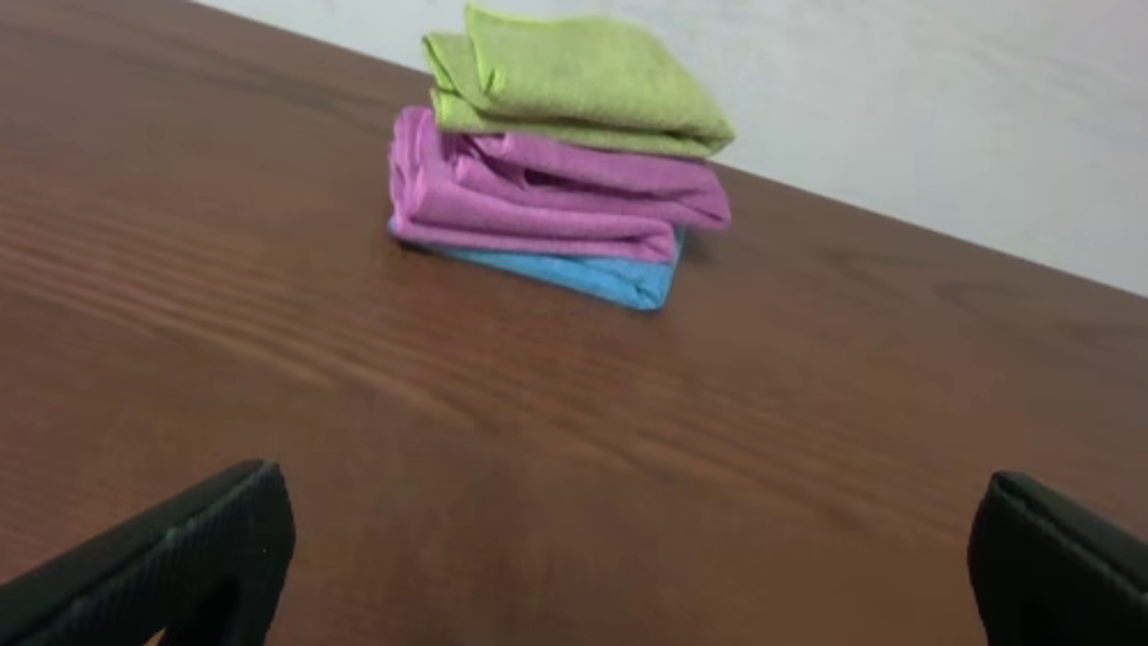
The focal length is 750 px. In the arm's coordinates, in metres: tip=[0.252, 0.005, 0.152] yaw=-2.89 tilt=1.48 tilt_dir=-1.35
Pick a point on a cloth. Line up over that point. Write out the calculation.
Cloth: pixel (571, 79)
Spot straight below the gripper: below the picture
Offset right in the picture: about -0.013 m
Offset up in the picture: about 0.311 m
Picture right, in the arm's axes = (cos(yaw), sin(yaw)) = (cos(-2.89), sin(-2.89)) = (-0.969, -0.249)
Picture up, in the arm's axes = (-sin(yaw), cos(yaw)) = (0.249, -0.969)
Move = offset right * picture right + offset up * picture up = -0.013 * (-0.969, -0.249) + 0.311 * (0.249, -0.969) = (0.090, -0.298) m
Target = tip + move = (0.252, 0.005) + (0.090, -0.298) = (0.342, -0.293) m
Length of the move = sqrt(0.090^2 + (-0.298)^2) = 0.311 m
Lined up before the move (within 0.02 m)? 0.311 >= 0.02, so no
